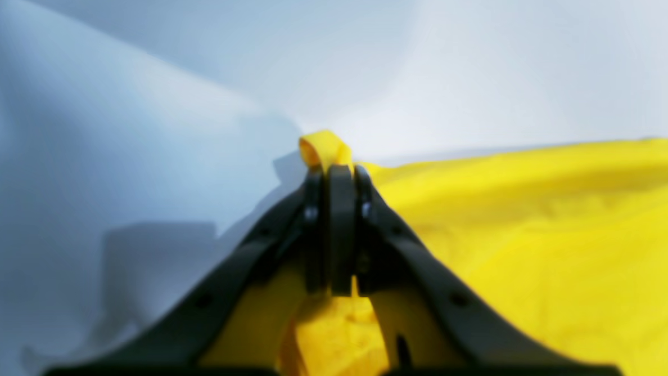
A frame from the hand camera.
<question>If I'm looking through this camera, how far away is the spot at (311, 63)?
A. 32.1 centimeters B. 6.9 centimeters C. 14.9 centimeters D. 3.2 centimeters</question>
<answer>C. 14.9 centimeters</answer>
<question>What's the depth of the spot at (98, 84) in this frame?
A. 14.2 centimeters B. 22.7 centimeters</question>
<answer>A. 14.2 centimeters</answer>
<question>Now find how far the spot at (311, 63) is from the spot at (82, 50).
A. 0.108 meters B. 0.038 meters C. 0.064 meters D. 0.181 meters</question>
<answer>A. 0.108 meters</answer>
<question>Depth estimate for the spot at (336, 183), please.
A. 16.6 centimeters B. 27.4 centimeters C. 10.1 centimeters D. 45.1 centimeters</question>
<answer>C. 10.1 centimeters</answer>
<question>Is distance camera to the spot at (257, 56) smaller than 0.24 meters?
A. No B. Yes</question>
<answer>B. Yes</answer>
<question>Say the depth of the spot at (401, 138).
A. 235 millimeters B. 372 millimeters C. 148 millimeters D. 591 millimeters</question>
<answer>C. 148 millimeters</answer>
